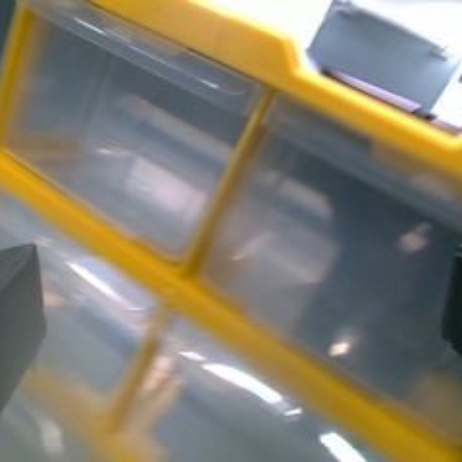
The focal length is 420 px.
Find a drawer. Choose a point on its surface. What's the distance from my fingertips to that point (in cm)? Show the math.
Where the fingertips would meet: pixel (238, 254), depth ≈ 11.2 cm
Drawer: pixel (129, 118), depth ≈ 17.4 cm
Ahead = object depth − fingertip depth = 17.4 − 11.2 = 6.2 cm
Right of the fingertips ≈ -4.0 cm
Down from the fingertips ≈ -5.3 cm
Distance = √(ahead² + right² + down²) = √(6.2² + (-4.0)² + (-5.3)²) = 9.1 cm
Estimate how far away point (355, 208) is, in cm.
14.3
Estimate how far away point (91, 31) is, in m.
0.168
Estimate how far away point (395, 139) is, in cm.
12.5
